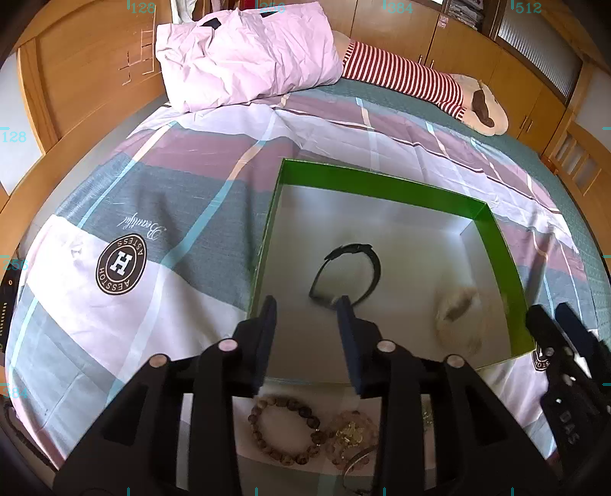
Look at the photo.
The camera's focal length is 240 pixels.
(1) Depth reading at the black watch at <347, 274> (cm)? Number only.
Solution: 24.7
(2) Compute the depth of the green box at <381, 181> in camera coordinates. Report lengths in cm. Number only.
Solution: 24.7
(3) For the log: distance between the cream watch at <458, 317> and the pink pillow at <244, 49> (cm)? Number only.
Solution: 65.9
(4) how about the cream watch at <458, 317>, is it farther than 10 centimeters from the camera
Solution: yes
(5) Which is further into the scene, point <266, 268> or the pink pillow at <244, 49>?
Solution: pink pillow at <244, 49>
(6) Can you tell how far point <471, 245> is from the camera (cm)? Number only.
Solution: 27.8
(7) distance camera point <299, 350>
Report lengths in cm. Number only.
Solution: 19.6
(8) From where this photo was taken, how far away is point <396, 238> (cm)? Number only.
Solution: 28.5
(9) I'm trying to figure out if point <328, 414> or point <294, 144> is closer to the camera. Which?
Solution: point <328, 414>
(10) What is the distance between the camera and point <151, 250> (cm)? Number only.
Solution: 22.5
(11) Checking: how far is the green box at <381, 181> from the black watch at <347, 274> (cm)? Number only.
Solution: 11.0
